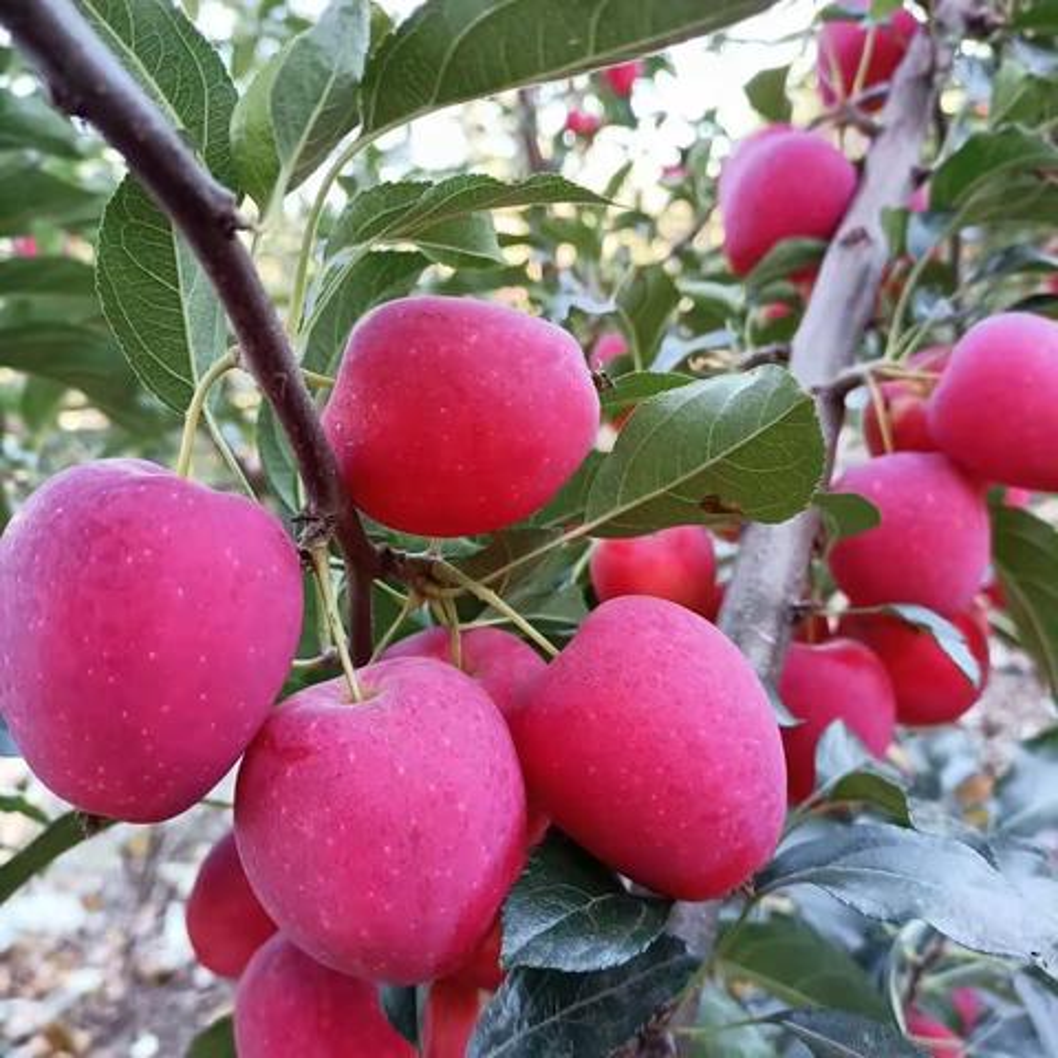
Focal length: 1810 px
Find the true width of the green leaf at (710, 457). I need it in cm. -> Something like 2.4 cm.
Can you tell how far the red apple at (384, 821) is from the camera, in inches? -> 10.9 in.
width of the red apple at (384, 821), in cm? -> It measures about 4.5 cm.
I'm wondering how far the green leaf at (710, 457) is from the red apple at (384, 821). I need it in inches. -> roughly 3.5 in
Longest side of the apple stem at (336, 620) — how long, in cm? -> 2.7 cm or so.
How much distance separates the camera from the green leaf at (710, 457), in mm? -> Roughly 316 mm.
